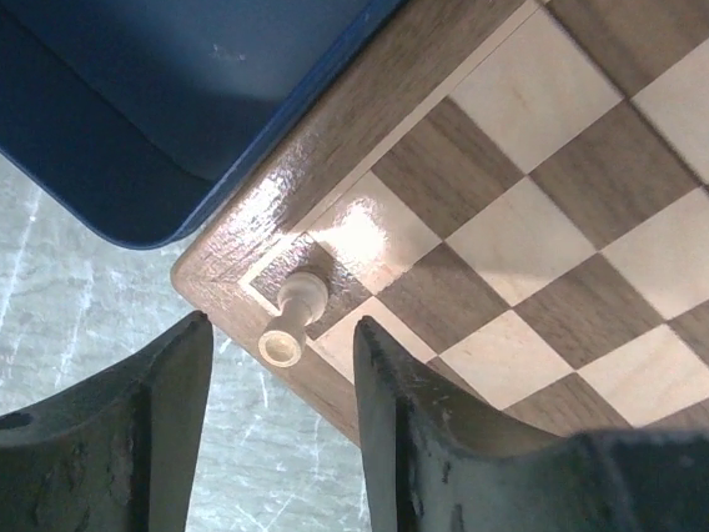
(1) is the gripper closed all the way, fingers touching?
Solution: No, there's an open gap between the fingers.
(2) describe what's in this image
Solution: A dark two-finger gripper is over the corner of a wooden checkered board with a pale turned piece on it, next to a dark blue open container on a scuffed light surface.
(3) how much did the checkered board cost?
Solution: Can't tell from a photo.
(4) depth of the spot at pixel (318, 490) relative to the navy tray at (150, 54), how much more
In centimetres, please.
Solution: 9.5 cm
(5) Please report the distance between the lens and the spot at pixel (411, 175). In centimetres, please.
Solution: 15.5 cm
